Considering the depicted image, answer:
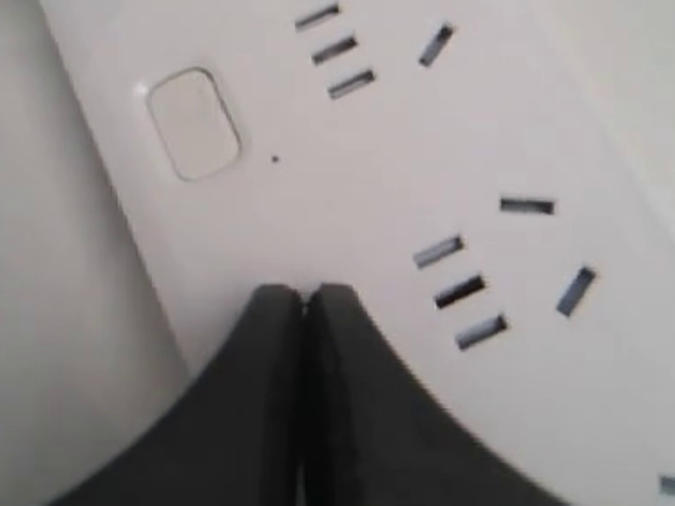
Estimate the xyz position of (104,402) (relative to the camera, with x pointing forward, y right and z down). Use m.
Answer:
(0.158, -0.041, 0.026)

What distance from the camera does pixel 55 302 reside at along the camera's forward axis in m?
0.162

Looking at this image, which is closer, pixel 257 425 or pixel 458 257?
pixel 257 425

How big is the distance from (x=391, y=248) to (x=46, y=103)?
0.256 ft

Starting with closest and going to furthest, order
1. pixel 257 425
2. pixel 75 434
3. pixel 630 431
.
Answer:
pixel 257 425
pixel 630 431
pixel 75 434

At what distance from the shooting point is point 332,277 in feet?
0.443

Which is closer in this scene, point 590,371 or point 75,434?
point 590,371

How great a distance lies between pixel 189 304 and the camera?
13.7 cm

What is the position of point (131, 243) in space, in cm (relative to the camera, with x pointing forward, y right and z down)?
(16.3, -3.8, -0.2)

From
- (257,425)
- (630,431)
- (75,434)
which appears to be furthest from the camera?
(75,434)

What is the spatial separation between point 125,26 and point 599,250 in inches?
3.27

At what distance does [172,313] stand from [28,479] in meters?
0.046

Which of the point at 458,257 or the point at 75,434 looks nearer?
the point at 458,257

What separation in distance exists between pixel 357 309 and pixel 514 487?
0.131 ft

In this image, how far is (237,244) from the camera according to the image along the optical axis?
0.137 metres

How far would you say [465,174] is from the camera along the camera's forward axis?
13.6 cm

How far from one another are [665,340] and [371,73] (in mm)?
58

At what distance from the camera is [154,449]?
0.078 m

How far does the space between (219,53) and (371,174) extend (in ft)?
0.106

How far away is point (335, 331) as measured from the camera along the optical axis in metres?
0.103

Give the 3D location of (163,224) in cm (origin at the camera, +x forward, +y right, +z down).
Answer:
(13.9, -2.7, -0.4)

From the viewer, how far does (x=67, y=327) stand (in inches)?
6.36

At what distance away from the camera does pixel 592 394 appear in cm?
13.0
